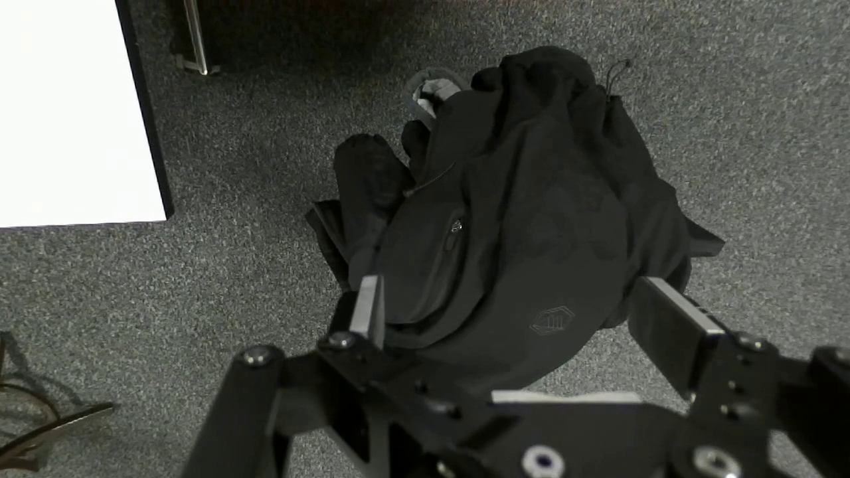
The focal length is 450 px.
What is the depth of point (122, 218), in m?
0.474
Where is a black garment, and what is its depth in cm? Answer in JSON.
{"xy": [538, 218], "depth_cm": 47.3}
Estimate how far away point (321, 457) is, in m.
1.678
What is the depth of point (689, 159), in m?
1.389
